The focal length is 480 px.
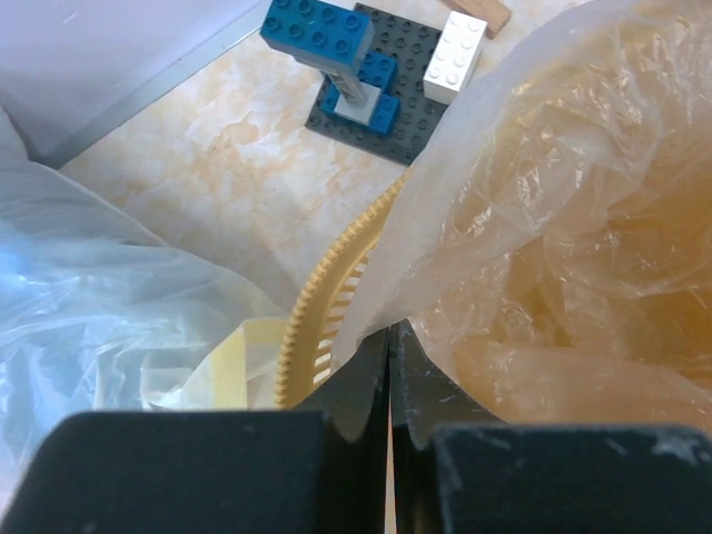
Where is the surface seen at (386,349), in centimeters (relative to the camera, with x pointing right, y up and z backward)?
(0.8, -2.0, -11.7)

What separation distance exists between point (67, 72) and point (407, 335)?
48.0cm

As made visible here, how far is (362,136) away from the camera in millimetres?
446

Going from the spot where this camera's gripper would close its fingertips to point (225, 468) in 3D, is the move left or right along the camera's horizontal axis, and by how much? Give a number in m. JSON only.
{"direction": "left", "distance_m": 0.020}

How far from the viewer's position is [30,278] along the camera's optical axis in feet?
0.976

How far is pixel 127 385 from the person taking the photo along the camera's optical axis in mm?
299

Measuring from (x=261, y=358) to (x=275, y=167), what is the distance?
0.206 metres

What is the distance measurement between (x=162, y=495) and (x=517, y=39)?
488mm

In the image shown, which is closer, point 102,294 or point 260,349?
point 102,294

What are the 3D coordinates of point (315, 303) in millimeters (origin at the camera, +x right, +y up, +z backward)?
(-12, -11, -151)

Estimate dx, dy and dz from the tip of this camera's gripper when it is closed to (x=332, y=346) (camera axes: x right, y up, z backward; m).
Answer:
(-0.019, -0.007, -0.009)

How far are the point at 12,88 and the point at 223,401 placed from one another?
1.169ft

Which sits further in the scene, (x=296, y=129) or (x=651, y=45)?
(x=296, y=129)

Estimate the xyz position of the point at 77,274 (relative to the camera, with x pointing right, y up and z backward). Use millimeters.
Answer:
(-169, -4, -304)

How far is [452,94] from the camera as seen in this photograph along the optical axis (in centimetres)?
40.0

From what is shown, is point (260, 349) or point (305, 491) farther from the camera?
point (260, 349)

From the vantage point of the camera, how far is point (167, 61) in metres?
0.504

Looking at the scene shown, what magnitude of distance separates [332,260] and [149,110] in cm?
43.1

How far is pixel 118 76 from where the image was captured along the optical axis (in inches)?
19.47

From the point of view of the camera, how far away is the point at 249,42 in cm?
48.2

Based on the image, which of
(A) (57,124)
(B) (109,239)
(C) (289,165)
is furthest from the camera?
(A) (57,124)

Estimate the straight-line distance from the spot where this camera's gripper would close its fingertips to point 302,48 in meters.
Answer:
0.220

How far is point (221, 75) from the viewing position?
0.486 m

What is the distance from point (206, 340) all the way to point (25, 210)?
0.475ft

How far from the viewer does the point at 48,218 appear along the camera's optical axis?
0.331m

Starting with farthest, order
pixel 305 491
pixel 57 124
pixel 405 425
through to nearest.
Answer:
1. pixel 57 124
2. pixel 405 425
3. pixel 305 491

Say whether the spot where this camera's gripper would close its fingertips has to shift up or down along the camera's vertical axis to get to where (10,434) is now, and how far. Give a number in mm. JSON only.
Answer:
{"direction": "down", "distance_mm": 81}
